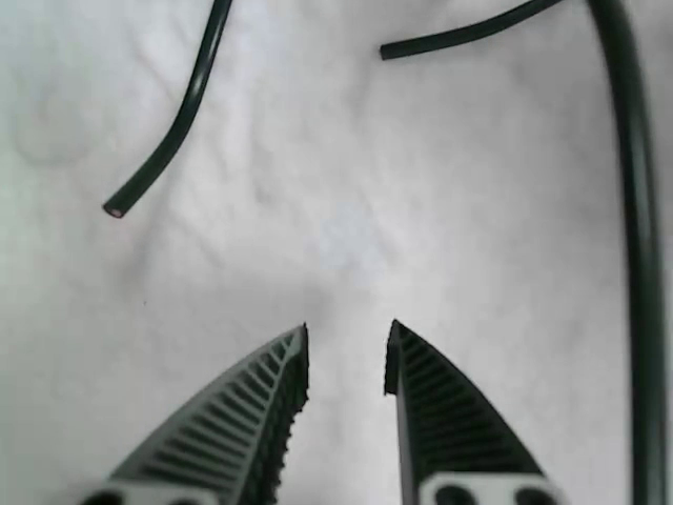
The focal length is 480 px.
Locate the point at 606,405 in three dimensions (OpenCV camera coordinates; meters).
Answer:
(0.081, 0.046, 0.140)

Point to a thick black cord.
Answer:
[632,211]

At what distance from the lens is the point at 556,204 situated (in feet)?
0.435

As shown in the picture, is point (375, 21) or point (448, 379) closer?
point (448, 379)

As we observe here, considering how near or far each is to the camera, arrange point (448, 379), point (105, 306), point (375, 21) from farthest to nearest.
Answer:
1. point (105, 306)
2. point (375, 21)
3. point (448, 379)

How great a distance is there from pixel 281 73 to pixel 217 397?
89 millimetres

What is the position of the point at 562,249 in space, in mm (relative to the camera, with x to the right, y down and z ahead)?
(66, 1, 134)

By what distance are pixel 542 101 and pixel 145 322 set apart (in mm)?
133

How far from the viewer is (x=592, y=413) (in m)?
0.140

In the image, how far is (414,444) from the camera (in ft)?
0.308

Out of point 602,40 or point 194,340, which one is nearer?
point 602,40

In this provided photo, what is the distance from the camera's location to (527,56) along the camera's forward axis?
0.128 m

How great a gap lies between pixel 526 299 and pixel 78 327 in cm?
13.8

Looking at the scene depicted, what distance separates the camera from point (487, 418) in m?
0.098

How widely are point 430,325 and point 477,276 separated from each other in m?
0.020

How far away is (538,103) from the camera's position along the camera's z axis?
0.129m

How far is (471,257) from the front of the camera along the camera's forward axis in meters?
0.137

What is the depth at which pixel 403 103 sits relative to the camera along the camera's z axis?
133 millimetres
